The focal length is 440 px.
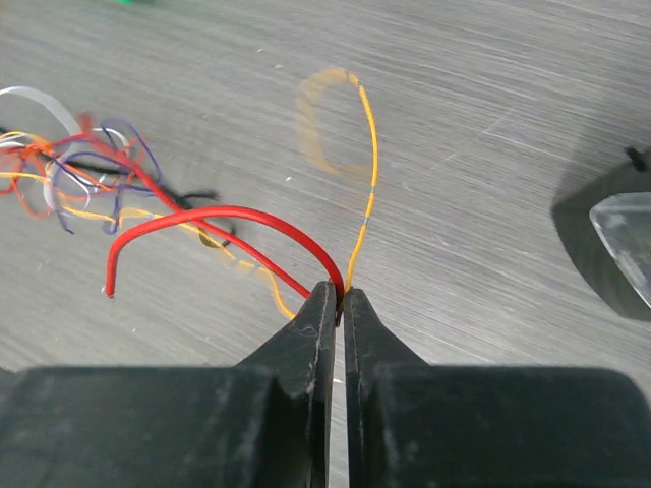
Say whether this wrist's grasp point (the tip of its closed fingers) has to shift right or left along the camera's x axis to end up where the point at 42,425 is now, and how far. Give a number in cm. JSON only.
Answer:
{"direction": "left", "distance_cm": 2.5}

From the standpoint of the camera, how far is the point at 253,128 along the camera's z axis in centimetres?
37.0

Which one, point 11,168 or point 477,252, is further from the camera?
point 11,168

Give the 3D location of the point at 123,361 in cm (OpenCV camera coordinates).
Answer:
(-19.0, 11.1, 42.3)

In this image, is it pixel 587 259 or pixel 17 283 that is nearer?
pixel 587 259

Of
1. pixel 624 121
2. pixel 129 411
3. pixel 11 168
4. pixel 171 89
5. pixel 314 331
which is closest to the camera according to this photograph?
pixel 129 411

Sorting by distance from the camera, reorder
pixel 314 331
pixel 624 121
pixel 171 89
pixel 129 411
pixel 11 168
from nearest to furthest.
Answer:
pixel 129 411, pixel 314 331, pixel 624 121, pixel 171 89, pixel 11 168

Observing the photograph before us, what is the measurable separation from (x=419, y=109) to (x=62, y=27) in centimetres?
34.6

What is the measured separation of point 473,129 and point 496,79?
38 mm

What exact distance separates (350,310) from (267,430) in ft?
0.264

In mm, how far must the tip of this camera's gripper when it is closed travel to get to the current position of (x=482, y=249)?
204

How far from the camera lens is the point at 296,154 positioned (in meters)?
0.360

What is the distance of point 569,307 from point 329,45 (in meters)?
0.269

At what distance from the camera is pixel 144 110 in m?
0.400

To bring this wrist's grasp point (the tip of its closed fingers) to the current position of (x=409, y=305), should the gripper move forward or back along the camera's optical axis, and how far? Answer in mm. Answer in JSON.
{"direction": "forward", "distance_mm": 189}

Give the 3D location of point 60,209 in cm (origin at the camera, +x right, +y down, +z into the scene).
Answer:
(-25.5, -3.3, 43.5)

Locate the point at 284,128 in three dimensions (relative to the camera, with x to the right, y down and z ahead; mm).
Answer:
(-33, -94, 362)

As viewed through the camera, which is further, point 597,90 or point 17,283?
point 17,283

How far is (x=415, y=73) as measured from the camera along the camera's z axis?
0.328 meters

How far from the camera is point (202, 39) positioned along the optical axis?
379 mm

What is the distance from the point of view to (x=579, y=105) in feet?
0.969

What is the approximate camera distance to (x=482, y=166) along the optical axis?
317mm

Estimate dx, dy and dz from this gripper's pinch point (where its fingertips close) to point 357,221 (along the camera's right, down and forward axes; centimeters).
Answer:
(2.1, -3.5, 19.8)

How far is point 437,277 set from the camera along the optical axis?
13.02 inches

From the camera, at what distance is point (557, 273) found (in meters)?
0.305

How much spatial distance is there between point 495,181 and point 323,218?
0.134 m

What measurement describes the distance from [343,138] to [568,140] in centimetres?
16.4
